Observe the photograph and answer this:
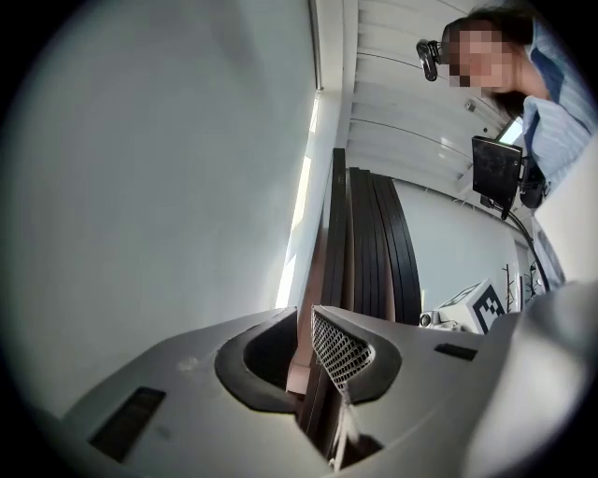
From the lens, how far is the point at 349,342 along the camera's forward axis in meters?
0.069

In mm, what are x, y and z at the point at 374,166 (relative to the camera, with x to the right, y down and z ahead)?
(1002, -1003, 1700)

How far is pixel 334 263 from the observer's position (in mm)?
447

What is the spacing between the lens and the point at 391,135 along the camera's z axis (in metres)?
1.251

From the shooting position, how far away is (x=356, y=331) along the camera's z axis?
2.71 inches

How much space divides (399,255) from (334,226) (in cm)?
32.1

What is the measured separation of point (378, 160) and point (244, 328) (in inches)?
84.92

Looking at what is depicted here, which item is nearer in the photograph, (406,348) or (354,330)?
(406,348)

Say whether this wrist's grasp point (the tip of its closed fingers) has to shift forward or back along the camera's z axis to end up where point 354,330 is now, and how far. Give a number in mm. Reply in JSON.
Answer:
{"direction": "back", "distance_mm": 40}

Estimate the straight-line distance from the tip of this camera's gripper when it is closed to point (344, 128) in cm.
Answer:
184.9

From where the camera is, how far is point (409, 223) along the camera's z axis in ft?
5.002

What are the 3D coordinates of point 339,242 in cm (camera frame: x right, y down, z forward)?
(13.0, 1.1, 47.1)

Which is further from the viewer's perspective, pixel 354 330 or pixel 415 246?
pixel 415 246

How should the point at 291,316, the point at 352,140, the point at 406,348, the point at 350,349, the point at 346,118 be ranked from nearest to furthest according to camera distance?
the point at 406,348 < the point at 350,349 < the point at 291,316 < the point at 346,118 < the point at 352,140

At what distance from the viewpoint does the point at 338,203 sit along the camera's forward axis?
0.523 metres

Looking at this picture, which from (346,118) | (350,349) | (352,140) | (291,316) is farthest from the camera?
(352,140)

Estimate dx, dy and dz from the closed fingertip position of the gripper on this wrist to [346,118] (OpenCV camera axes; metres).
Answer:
(0.474, -1.365, 1.102)

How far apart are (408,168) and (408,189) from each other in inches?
12.61

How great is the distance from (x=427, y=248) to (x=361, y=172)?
4.811ft

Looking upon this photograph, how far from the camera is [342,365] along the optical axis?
73 mm

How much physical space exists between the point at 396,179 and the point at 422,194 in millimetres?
482

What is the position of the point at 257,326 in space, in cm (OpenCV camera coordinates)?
(-2.6, 5.2, 7.4)

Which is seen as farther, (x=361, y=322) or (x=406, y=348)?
(x=361, y=322)

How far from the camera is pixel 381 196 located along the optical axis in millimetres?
649

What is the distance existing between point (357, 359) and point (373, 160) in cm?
213.3

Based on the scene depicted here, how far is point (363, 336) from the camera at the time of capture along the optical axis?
6.3cm
